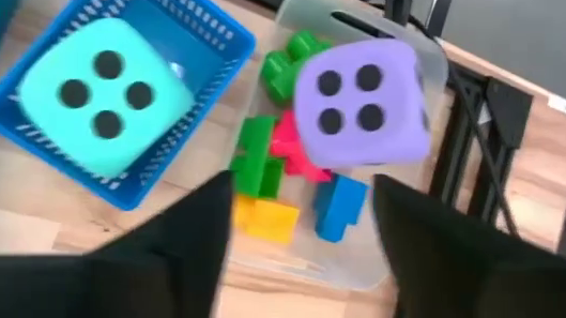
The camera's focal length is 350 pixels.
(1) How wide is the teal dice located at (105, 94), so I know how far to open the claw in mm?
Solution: 79
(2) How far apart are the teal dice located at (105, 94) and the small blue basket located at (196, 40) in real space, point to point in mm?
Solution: 112
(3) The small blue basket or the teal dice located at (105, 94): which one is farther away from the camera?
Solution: small blue basket
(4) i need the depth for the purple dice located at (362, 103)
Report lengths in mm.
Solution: 222
